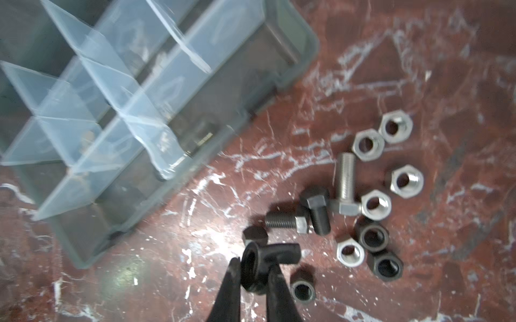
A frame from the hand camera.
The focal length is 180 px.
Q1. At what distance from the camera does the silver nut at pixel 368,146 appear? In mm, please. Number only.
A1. 167

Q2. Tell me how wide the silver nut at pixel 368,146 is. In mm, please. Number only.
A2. 27

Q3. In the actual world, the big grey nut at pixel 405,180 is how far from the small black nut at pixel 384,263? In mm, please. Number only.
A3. 73

